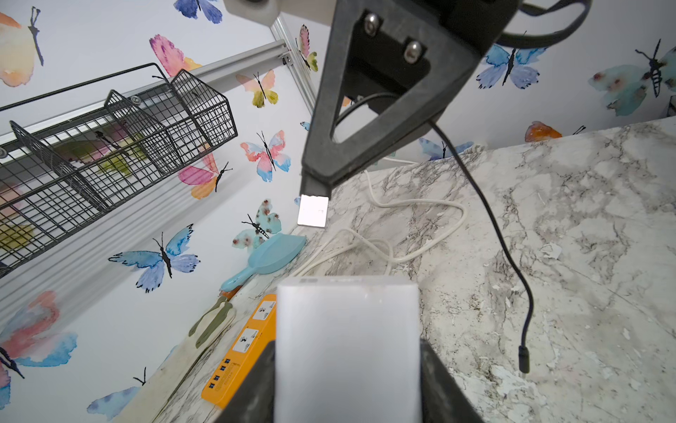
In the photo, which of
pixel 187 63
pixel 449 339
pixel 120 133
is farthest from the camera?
pixel 187 63

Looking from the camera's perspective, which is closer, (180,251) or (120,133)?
(120,133)

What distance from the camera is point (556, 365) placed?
0.709ft

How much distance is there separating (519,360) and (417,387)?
23.2 centimetres

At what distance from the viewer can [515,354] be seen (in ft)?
0.771

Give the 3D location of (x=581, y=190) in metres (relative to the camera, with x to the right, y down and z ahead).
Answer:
(0.362, -0.035, 0.357)

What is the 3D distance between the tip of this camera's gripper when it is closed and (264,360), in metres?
0.035

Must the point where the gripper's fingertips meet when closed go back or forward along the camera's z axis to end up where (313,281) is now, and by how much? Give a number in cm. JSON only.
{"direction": "back", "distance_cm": 1.7}

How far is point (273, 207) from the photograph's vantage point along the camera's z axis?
66.1cm

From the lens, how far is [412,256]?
15.29 inches

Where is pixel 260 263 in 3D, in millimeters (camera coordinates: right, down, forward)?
(-192, 106, 562)

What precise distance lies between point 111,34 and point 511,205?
2.448 ft

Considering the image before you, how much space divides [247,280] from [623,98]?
827mm

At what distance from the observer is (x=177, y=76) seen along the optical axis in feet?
1.431

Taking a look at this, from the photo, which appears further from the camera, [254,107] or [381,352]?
[254,107]

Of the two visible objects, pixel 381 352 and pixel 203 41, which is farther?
pixel 203 41

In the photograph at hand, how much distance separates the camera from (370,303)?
0.235 ft

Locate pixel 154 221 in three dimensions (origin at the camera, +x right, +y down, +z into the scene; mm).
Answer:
(-373, 12, 471)

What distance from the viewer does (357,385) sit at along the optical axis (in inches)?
2.73

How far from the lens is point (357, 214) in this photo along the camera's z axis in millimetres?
577

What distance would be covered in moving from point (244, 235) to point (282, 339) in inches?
22.78

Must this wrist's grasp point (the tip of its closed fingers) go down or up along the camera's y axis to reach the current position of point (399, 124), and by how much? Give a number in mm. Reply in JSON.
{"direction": "up", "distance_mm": 82}

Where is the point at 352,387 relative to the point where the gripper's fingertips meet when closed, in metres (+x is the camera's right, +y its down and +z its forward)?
(0.003, -0.003, -0.026)

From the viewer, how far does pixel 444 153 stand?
661mm

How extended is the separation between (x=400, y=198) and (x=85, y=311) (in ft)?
2.020

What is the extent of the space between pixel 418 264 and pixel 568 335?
7.05 inches

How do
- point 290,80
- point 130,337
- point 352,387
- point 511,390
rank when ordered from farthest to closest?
point 290,80 → point 130,337 → point 511,390 → point 352,387
